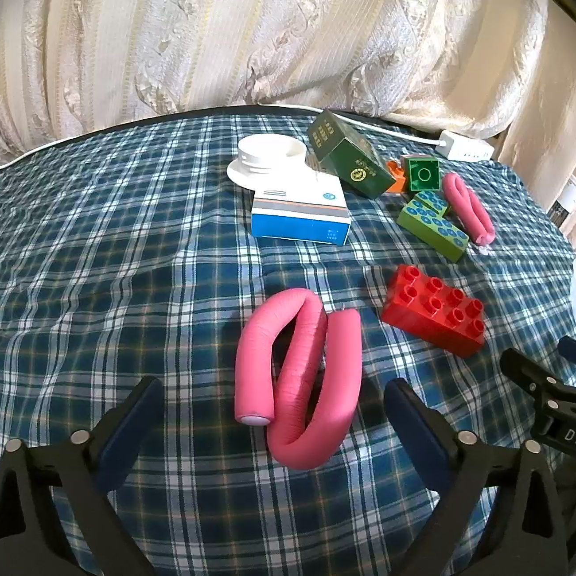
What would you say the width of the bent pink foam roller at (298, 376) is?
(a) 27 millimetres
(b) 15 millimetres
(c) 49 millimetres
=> (c)
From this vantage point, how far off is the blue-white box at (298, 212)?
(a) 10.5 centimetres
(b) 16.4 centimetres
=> (b)
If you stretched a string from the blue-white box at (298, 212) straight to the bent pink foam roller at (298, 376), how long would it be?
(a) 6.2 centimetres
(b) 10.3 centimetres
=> (b)
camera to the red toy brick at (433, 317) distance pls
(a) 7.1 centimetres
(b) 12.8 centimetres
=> (b)
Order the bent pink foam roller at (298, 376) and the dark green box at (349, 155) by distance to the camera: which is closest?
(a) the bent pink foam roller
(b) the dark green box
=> (a)
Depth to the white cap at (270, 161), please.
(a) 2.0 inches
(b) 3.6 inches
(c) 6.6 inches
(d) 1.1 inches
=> (c)
